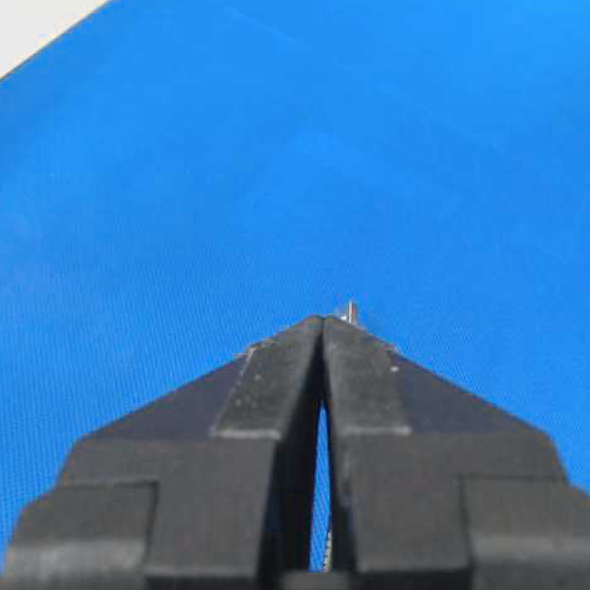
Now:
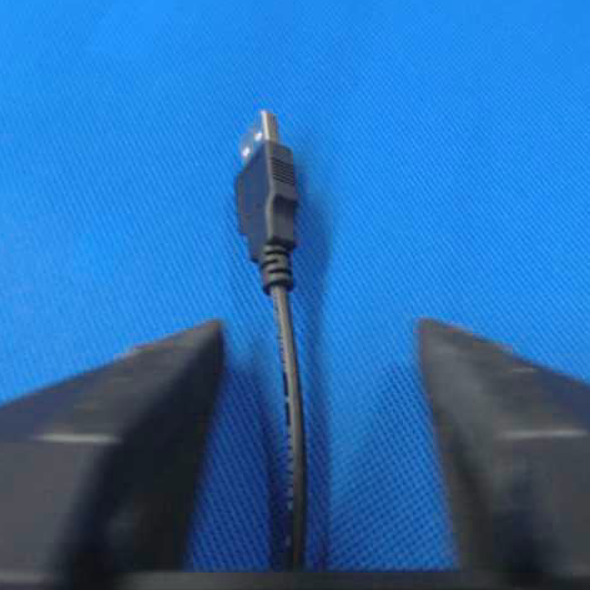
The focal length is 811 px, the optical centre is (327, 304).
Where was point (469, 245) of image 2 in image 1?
hidden
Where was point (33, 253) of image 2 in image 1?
[172, 360]
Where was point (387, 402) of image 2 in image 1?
hidden
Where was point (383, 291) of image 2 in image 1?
hidden
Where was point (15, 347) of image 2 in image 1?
hidden
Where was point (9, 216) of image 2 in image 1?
[159, 327]
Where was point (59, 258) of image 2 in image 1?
[190, 368]
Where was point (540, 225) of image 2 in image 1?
hidden
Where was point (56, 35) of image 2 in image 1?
[214, 197]
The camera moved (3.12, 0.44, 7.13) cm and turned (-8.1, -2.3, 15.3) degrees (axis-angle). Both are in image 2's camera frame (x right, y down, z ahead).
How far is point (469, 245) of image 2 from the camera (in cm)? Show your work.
Match in image 1: hidden, so can't triangulate
Estimated depth ~ 19.5 cm
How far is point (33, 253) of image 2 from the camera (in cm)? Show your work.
Match in image 1: (172, 360)
Lens distortion: small
With the camera's turn undone = (172, 360) rotated by (8.1, 2.3, -15.3) degrees = (210, 281)
Shift in x = 210 - 33 = 177 px
Pixels from centre = 210 - 327 = -117 px
Depth = (focal length * move right - pixels from centre * move ahead) / shift = (811 * 3.12 - (-117) * 7.13) / 177 = (2530.32 - (-834.21)) / 177 = 3364.53 / 177 = 19.0 cm
